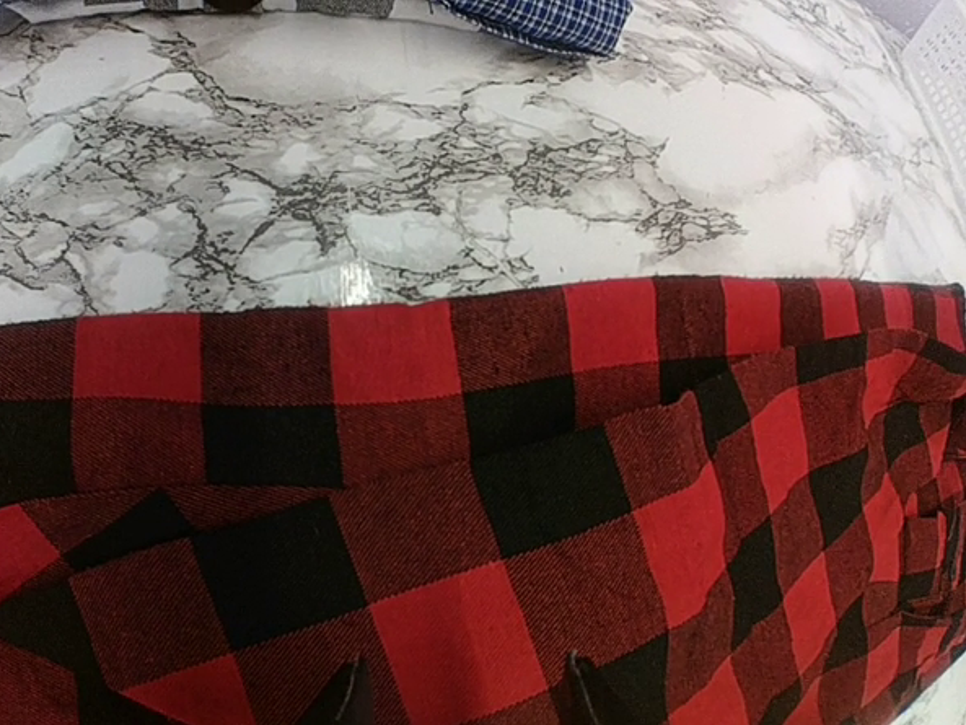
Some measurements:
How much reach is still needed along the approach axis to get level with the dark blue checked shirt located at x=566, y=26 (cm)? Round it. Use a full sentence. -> The fingertips would come level with the dark blue checked shirt located at x=566, y=26 after a forward move of 17 centimeters.
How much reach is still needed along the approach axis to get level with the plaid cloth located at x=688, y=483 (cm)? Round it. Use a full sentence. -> The fingertips would come level with the plaid cloth located at x=688, y=483 after a forward move of 7 centimeters.
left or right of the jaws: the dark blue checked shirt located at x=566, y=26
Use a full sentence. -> The dark blue checked shirt located at x=566, y=26 lies to the gripper's right.
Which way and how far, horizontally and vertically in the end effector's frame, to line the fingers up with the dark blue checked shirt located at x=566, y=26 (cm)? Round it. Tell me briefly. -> Shift 4 centimeters to the right and 15 centimeters up.
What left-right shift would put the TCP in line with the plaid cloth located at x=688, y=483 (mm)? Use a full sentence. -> Lining my fingers up with the plaid cloth located at x=688, y=483 takes a sideways move of 68 millimeters to the right.
